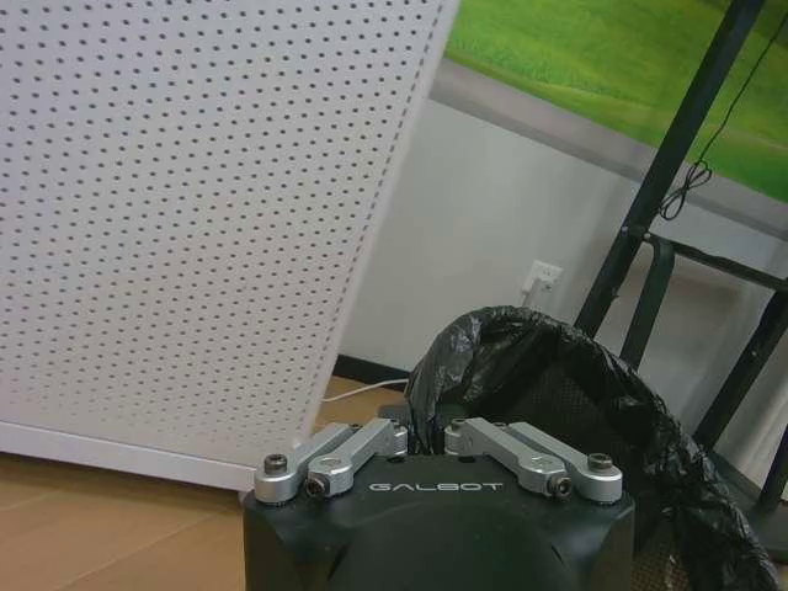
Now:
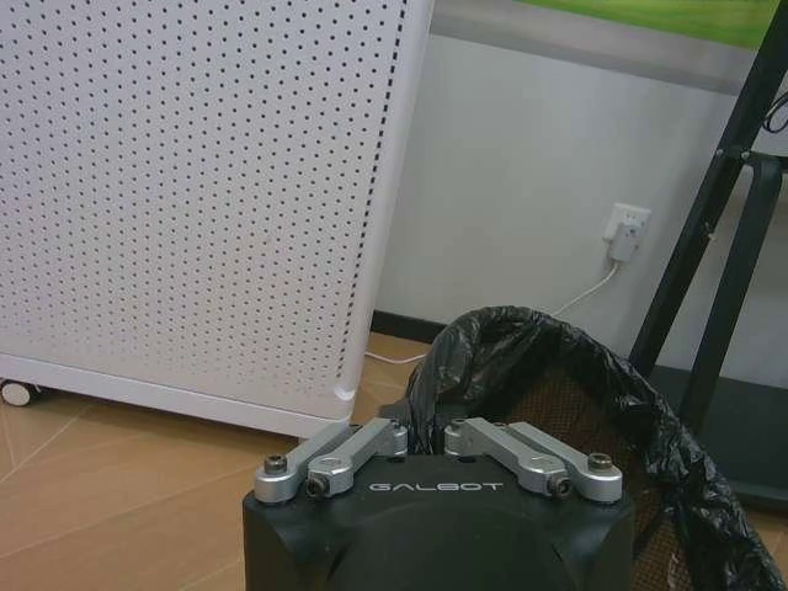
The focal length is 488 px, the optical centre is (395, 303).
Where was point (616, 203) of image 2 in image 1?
[535, 260]
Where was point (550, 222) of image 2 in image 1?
[478, 271]
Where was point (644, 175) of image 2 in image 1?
[560, 238]
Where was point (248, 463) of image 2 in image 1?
[188, 521]
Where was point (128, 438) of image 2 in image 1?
[39, 498]
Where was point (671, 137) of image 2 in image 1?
[584, 208]
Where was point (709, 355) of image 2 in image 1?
hidden
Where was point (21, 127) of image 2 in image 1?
out of view
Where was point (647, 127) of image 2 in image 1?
[565, 197]
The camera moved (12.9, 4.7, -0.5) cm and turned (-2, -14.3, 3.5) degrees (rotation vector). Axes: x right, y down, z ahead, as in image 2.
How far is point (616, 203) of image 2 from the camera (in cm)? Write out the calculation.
Match in image 1: (535, 260)
Lens distortion: small
With the camera's turn undone = (535, 260) rotated by (2, 14.3, -3.5) degrees = (677, 223)
Disparity in x = 677 - 616 = 61 px
Pixels from centre = 677 - 395 = 282 px
Depth = (focal length * move right - pixels from centre * move ahead) / disparity = (488 * 12.9 - 282 * (-0.5)) / 61 = (6295.2 - (-141)) / 61 = 6436.2 / 61 = 105.5 cm
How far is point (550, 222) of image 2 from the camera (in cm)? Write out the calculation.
Match in image 1: (478, 271)
Lens distortion: small
With the camera's turn undone = (478, 271) rotated by (2, 14.3, -3.5) degrees = (609, 241)
Disparity in x = 609 - 550 = 59 px
Pixels from centre = 609 - 395 = 214 px
Depth = (focal length * move right - pixels from centre * move ahead) / disparity = (488 * 12.9 - 214 * (-0.5)) / 59 = (6295.2 - (-107)) / 59 = 6402.2 / 59 = 108.5 cm
